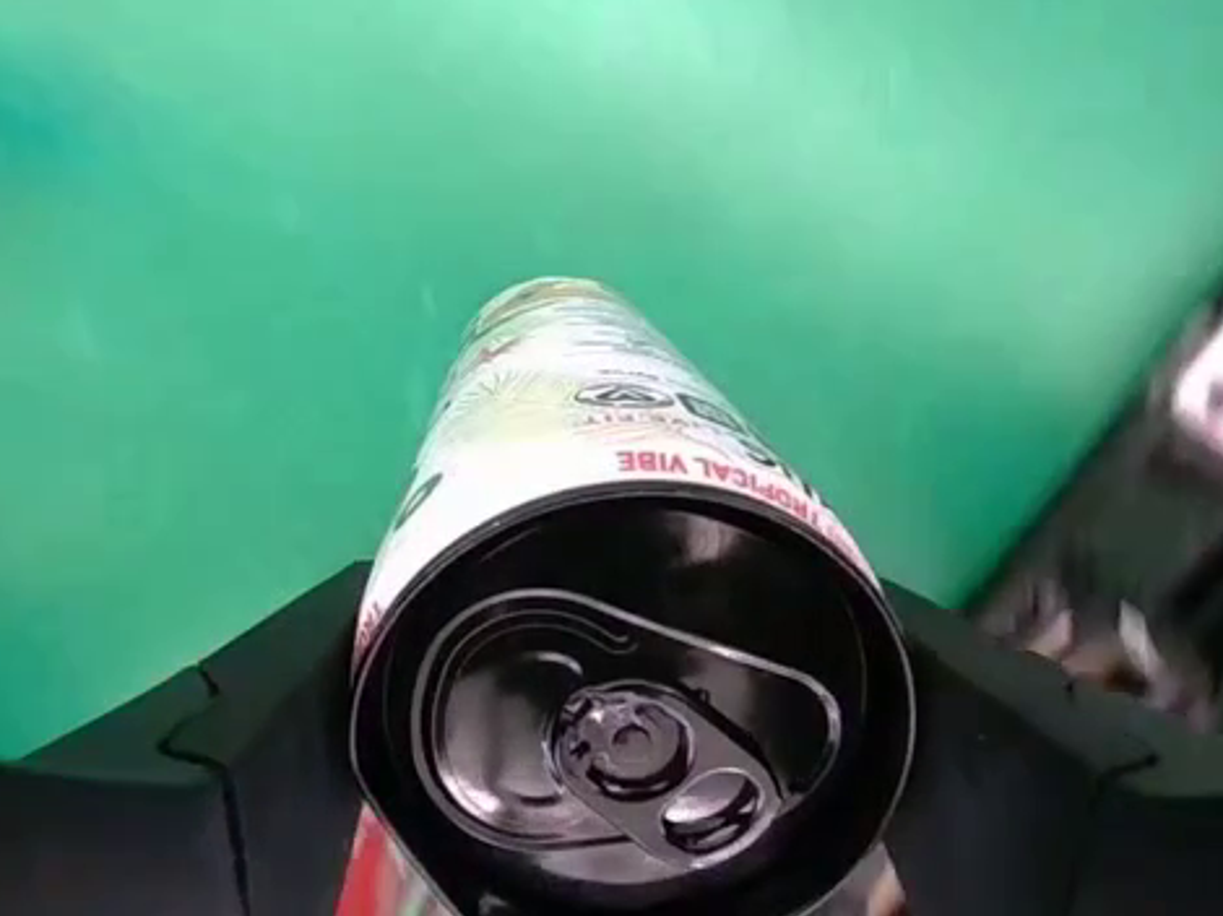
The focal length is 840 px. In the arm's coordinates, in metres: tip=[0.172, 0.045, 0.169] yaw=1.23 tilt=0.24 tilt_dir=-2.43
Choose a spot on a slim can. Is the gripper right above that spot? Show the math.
Slim can: pixel (625, 597)
Going straight down, the gripper lands at: (609, 601)
Offset right in the picture ~ 0.004 m
Offset up in the picture ~ 0.014 m
Picture right, in the arm's axes = (cos(yaw), sin(yaw)) = (cos(1.23), sin(1.23)) = (0.334, 0.942)
Picture up, in the arm's axes = (-sin(yaw), cos(yaw)) = (-0.942, 0.334)
Move = offset right * picture right + offset up * picture up = 0.004 * (0.334, 0.942) + 0.014 * (-0.942, 0.334) = (-0.012, 0.008) m
New position = tip + move = (0.172, 0.045) + (-0.012, 0.008) = (0.160, 0.053) m
Length of the move = sqrt((-0.012)**2 + 0.008**2) = 0.014 m
Lined up (within 0.02 m)? 0.014 < 0.02, so yes
